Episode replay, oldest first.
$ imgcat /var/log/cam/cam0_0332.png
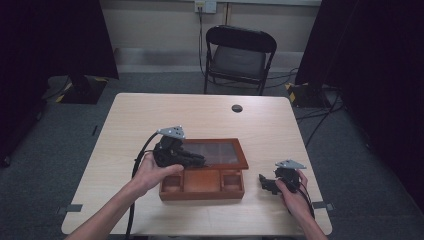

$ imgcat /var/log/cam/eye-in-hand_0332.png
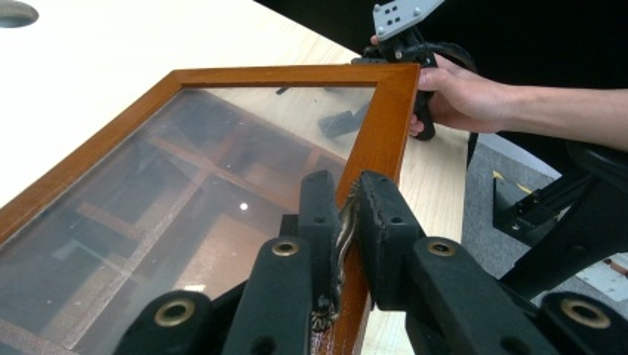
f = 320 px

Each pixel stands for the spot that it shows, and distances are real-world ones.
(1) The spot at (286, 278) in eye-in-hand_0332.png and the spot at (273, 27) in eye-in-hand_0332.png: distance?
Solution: 47.3 centimetres
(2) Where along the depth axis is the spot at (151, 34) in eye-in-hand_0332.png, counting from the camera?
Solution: 37.4 centimetres
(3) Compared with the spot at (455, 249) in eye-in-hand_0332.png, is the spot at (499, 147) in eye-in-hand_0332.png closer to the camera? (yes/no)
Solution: no
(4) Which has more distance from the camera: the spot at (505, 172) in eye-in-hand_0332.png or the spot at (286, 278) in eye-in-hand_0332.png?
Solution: the spot at (505, 172) in eye-in-hand_0332.png
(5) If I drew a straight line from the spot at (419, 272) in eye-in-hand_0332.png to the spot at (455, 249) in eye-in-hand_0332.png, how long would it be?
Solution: 1.1 centimetres
